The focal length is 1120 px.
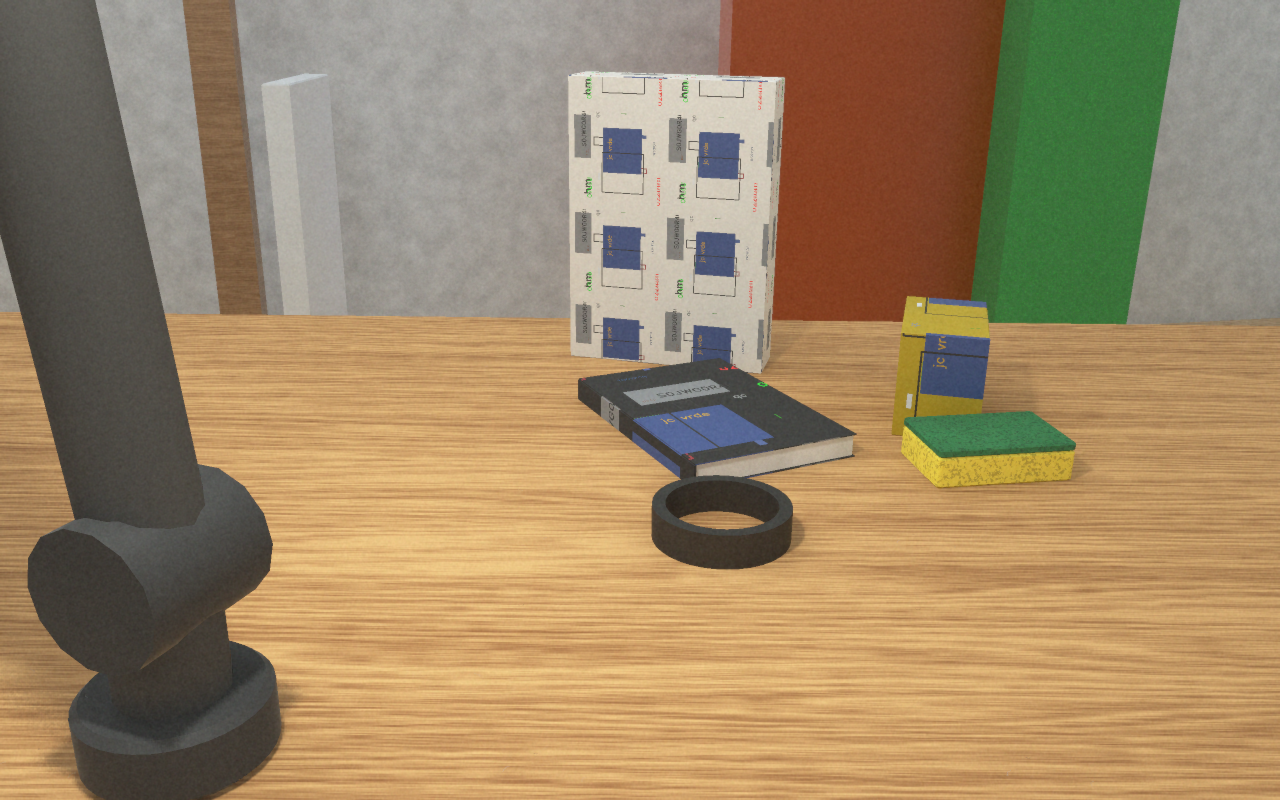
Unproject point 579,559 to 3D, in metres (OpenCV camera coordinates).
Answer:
(-0.039, 0.103, 0.719)

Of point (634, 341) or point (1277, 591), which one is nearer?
point (1277, 591)

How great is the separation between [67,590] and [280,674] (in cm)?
14.8

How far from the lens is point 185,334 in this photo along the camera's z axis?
1176 mm

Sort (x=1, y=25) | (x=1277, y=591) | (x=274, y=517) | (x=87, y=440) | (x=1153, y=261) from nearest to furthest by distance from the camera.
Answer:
1. (x=1, y=25)
2. (x=87, y=440)
3. (x=1277, y=591)
4. (x=274, y=517)
5. (x=1153, y=261)

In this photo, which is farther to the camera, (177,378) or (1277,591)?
(1277,591)

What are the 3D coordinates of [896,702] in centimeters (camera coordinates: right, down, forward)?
(13.3, 15.6, 57.7)

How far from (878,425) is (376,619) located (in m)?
0.479

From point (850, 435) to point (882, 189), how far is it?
86.38 inches

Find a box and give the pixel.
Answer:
[673, 216]

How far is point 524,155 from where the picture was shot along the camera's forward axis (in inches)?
135.67

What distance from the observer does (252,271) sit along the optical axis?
118.41 inches

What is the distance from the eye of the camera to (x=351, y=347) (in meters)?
1.140

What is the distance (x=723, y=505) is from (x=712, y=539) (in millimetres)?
86

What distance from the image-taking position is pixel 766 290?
105.5cm

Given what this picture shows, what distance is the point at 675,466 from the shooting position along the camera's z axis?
0.845 metres

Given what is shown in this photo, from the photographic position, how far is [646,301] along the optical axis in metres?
1.082

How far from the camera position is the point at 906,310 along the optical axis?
0.962m
